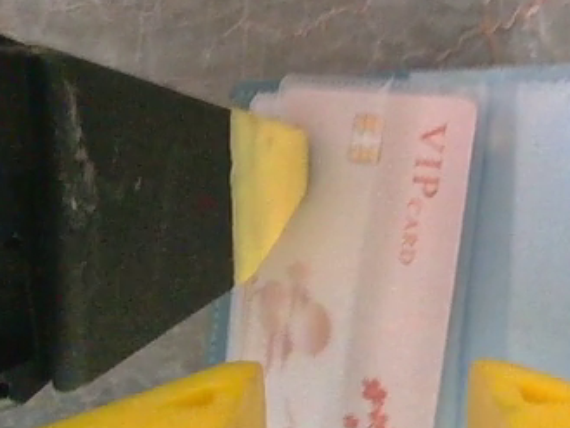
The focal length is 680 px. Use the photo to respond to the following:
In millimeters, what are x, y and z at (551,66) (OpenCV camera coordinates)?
(56, -31, 136)

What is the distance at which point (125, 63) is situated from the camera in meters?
0.226

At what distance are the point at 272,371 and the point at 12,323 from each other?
68 millimetres

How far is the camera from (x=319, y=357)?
6.41 inches

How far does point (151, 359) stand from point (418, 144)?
0.380 ft

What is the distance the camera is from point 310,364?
164 millimetres

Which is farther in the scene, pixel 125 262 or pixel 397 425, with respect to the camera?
pixel 397 425

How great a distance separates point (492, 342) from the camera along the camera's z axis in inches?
5.68

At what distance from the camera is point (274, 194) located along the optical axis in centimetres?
14.4

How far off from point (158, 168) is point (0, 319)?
0.036 meters

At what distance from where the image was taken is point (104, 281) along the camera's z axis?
0.122 m

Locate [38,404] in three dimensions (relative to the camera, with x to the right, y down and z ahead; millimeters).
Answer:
(-85, 65, 255)

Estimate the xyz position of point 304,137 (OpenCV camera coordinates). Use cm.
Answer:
(0.5, -1.8, 16.0)

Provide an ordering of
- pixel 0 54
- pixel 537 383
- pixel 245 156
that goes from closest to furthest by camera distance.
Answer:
pixel 537 383, pixel 0 54, pixel 245 156

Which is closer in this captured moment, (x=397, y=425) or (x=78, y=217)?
(x=78, y=217)

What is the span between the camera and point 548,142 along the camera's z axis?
0.441ft

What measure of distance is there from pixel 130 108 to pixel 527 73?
8.1 centimetres

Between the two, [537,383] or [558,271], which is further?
[558,271]

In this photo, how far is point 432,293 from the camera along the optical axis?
14.5cm

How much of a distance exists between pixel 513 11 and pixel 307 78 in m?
0.058

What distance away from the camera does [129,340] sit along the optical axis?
128mm

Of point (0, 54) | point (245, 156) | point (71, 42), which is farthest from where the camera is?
point (71, 42)
